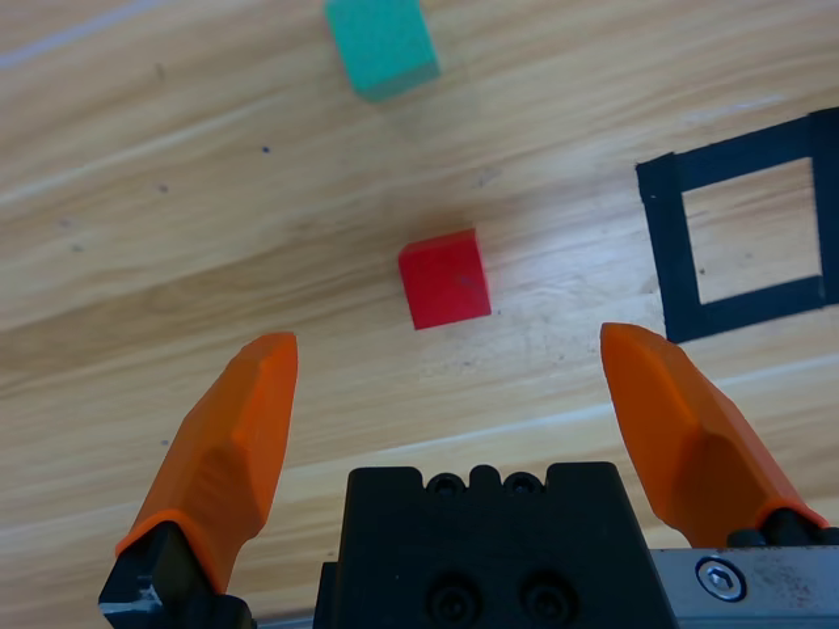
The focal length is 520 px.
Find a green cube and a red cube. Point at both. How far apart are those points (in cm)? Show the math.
Green cube: pixel (380, 47), depth ≈ 22.8 cm
Red cube: pixel (446, 279), depth ≈ 25.4 cm
Gap across the image ≈ 10.6 cm
Depth gap = 25.4 - 22.8 = 2.6 cm
Straight-line distance = √(gap across the image² + depth gap²) = √(10.6² + 2.6²) = 10.9 cm
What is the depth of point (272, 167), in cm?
28.9
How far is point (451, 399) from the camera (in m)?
0.316
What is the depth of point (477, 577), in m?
0.064
